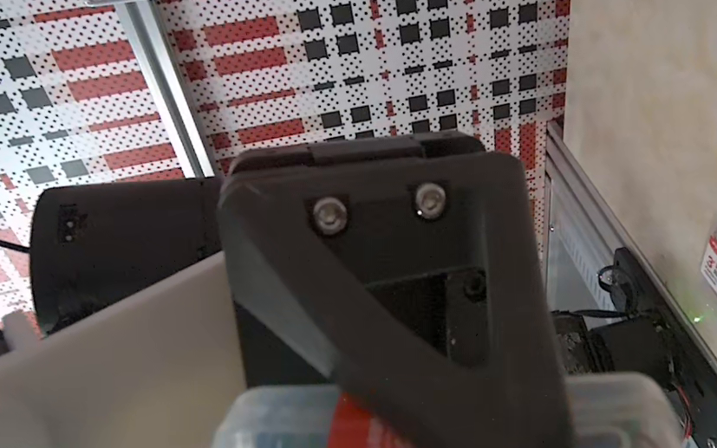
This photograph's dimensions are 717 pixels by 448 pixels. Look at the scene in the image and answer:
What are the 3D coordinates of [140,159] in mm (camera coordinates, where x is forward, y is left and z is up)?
(706, 236, 69)

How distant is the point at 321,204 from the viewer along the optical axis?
0.112 m

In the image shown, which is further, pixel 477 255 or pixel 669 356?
pixel 669 356

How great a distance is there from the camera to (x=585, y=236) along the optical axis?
2.108 ft

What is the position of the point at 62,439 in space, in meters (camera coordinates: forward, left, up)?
(0.136, 0.061, -0.043)

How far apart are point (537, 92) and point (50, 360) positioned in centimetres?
65.3

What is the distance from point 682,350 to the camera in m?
0.447

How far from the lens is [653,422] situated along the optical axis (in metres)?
0.073

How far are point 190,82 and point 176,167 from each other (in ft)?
0.347

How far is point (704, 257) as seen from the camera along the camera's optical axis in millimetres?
368

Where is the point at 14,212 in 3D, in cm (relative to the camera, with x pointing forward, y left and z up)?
(73.4, 37.8, 1.2)

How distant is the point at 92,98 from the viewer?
0.662m

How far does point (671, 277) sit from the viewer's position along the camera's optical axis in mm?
465

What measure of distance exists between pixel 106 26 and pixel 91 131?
0.376 feet

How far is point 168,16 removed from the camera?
24.08 inches

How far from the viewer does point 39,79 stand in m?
0.647

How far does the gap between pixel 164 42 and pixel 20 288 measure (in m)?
0.383

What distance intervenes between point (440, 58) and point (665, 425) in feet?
2.033

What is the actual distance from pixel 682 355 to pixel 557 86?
35.6 cm
